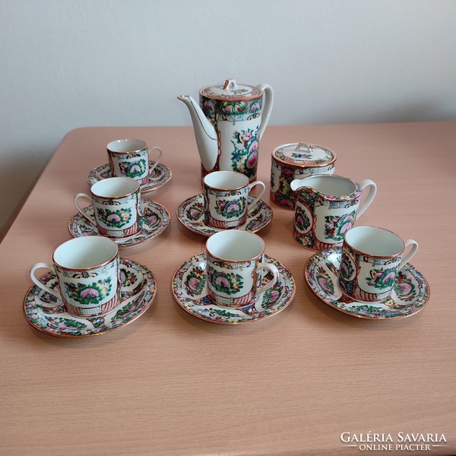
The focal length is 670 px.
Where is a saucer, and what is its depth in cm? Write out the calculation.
Location: (93, 325)
Edges: (28, 321), (156, 290)
Apparent size = √((156 - 28)² + (321 - 290)²) = 132 px
Real size ≈ 12.9 cm
Depth = focal length · real size / apparent size = 670 · 12.9 / 132 = 65.5 cm
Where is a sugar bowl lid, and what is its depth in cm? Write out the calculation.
Location: (304, 155)
Edges: (272, 153), (335, 157)
Apparent size = √((335 - 272)² + (157 - 153)²) = 63 px
Real size ≈ 7.9 cm
Depth = focal length · real size / apparent size = 670 · 7.9 / 63 = 84.0 cm
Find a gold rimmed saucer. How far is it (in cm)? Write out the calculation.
Location: (221, 315)
Edges: (171, 290), (292, 298)
Apparent size = √((292 - 171)² + (298 - 290)²) = 121 px
Real size ≈ 12.3 cm
Depth = focal length · real size / apparent size = 670 · 12.3 / 121 = 68.1 cm
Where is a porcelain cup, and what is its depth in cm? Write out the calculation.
Location: (84, 276)
Edges: (78, 316), (90, 236)
Apparent size = √((90 - 78)² + (316 - 236)²) = 81 px
Real size ≈ 7.8 cm
Depth = focal length · real size / apparent size = 670 · 7.8 / 81 = 64.5 cm
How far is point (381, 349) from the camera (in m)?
0.629
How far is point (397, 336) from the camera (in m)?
0.643
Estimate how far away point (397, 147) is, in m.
1.057
